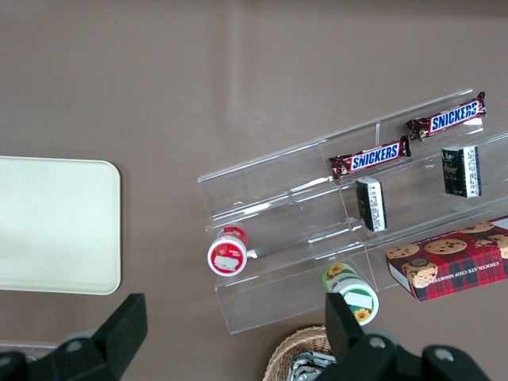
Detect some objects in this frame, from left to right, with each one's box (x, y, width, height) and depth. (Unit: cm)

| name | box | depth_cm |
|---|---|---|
| clear plastic tray | [198, 90, 310, 243] | 58.8 |
| white red-capped bottle | [207, 226, 41, 50] | 41.8 |
| woven wicker basket | [263, 325, 70, 56] | 59.7 |
| silver foil packet | [287, 351, 49, 30] | 56.2 |
| snickers candy bar | [329, 136, 82, 44] | 49.5 |
| small black box | [356, 177, 31, 55] | 43.3 |
| small black box | [442, 145, 40, 53] | 42.5 |

